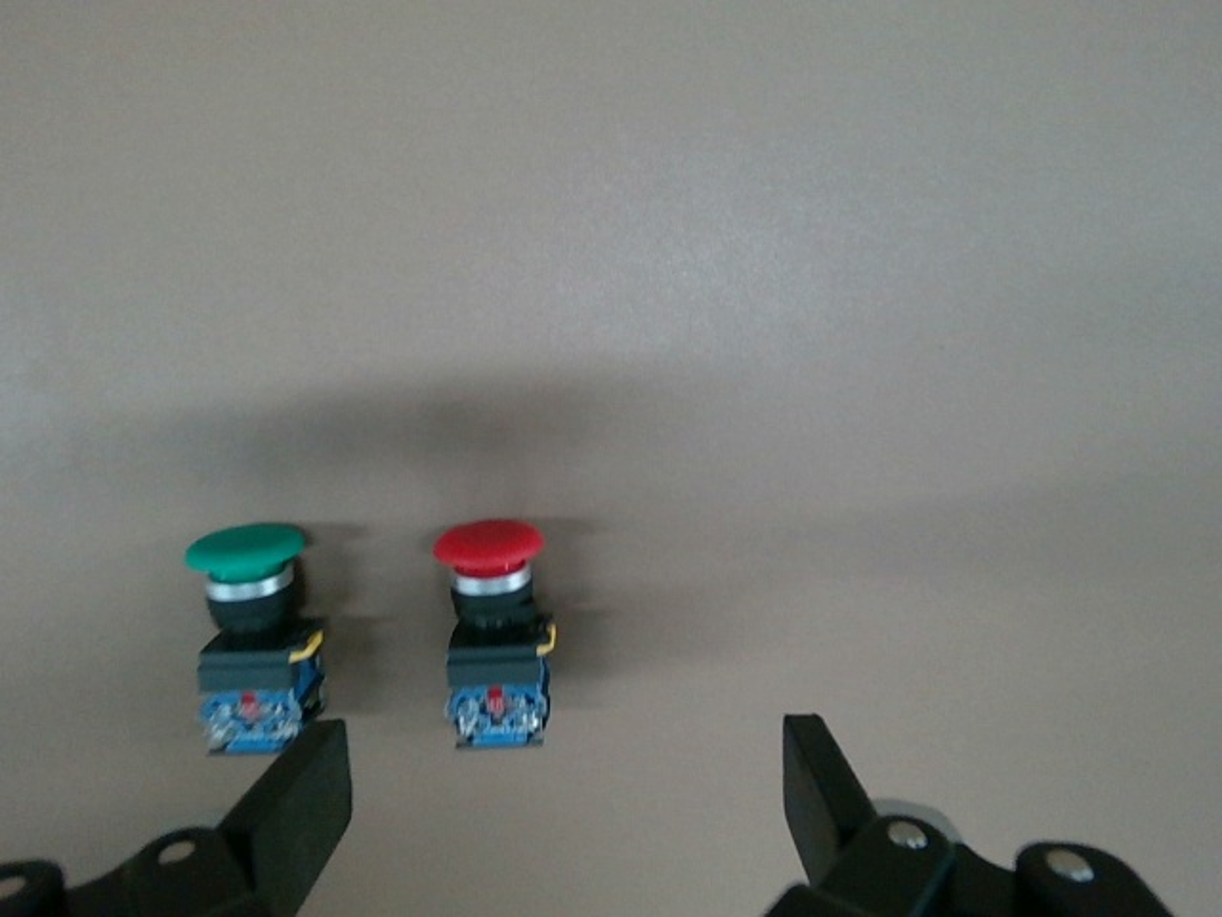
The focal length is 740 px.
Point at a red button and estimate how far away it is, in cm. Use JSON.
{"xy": [485, 549], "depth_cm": 25.9}
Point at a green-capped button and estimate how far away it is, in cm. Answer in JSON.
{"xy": [249, 553], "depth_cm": 25.6}
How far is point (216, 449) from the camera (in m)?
0.275
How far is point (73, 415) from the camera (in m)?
0.271
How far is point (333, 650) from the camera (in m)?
0.290
